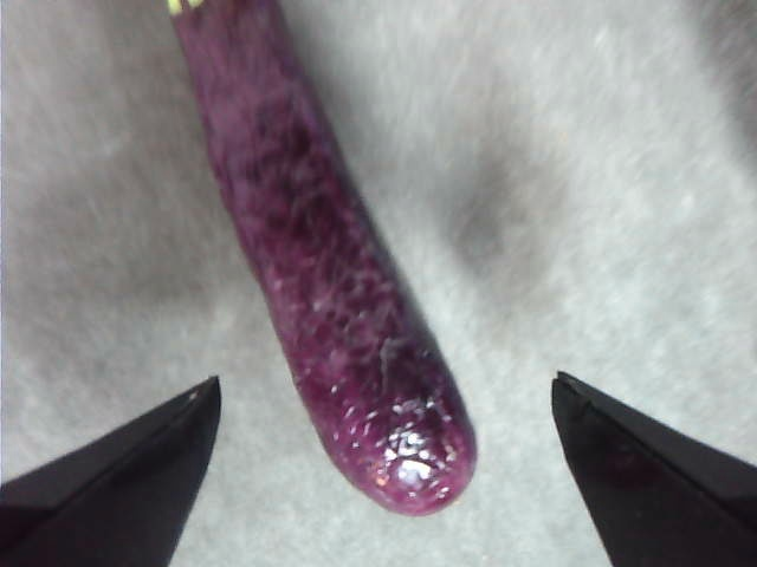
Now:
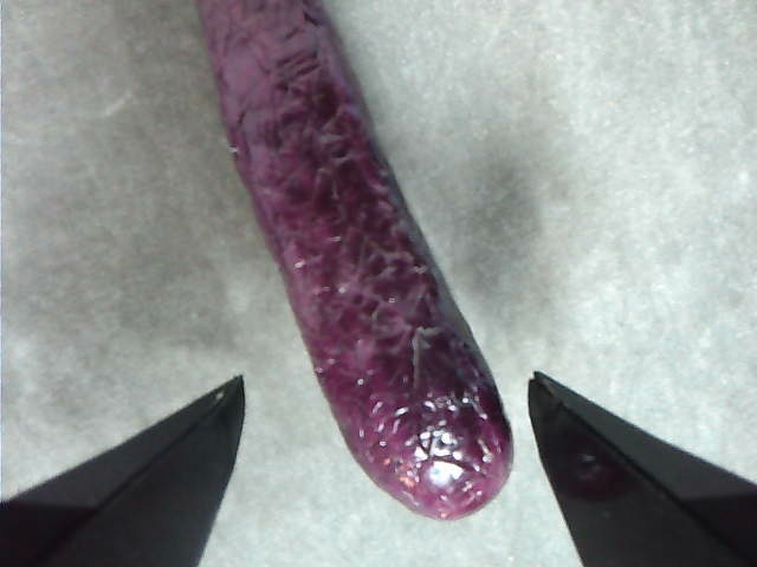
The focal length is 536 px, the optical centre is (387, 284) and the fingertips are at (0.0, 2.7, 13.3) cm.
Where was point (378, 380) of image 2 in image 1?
[351, 387]
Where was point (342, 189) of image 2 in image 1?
[316, 218]
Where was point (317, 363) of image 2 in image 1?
[295, 373]
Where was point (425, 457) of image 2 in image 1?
[394, 457]
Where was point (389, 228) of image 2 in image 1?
[359, 251]
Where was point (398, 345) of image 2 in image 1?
[367, 355]
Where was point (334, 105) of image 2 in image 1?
[307, 145]
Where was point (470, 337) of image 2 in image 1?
[434, 346]
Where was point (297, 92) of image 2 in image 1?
[274, 135]
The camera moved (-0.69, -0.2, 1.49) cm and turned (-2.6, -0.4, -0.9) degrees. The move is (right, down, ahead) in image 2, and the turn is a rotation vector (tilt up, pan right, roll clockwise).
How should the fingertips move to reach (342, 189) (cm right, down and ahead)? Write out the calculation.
Match in image 1: (316, 218)
Lens distortion: small
With the camera's turn undone = (316, 218) rotated by (2.6, 0.4, 0.9) degrees = (321, 192)
Shift in x = 321 - 342 = -21 px
Pixels from centre = 321 - 387 = -66 px
Depth = (focal length × move right - pixels from centre × move ahead) / shift = (536 × (-0.69) - (-66) × 1.49) / (-21) = (-369.84 - (-98.34)) / (-21) = -271.5 / (-21) = 12.9 cm
Right of the camera = (x - centre x) × depth / focal length = (342 - 387) × 12.9 / 536 = -1.1 cm
Down from the camera = (y - centre y) × depth / focal length = (189 - 284) × 12.9 / 536 = -2.3 cm
Offset = (right, down, depth) - fingertips = (-1.1, -2.3, 12.9) - (0.0, 2.7, 13.3) = (-1.1, -5.0, -0.4) cm
Is that point where the fingertips would close? no
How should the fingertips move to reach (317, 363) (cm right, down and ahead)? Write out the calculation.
Match in image 1: (295, 373)
Lens distortion: small
With the camera's turn undone = (295, 373) rotated by (2.6, 0.4, 0.9) degrees = (298, 347)
Shift in x = 298 - 317 = -19 px
Pixels from centre = 298 - 387 = -89 px
Depth = (focal length × move right - pixels from centre × move ahead) / shift = (536 × (-0.69) - (-89) × 1.49) / (-19) = (-369.84 - (-132.61)) / (-19) = -237.23 / (-19) = 12.5 cm
Right of the camera = (x - centre x) × depth / focal length = (317 - 387) × 12.5 / 536 = -1.6 cm
Down from the camera = (y - centre y) × depth / focal length = (363 - 284) × 12.5 / 536 = 1.8 cm
Offset = (right, down, depth) - fingertips = (-1.6, 1.8, 12.5) - (0.0, 2.7, 13.3) = (-1.6, -0.9, -0.8) cm
Is that point where the fingertips would close? maybe
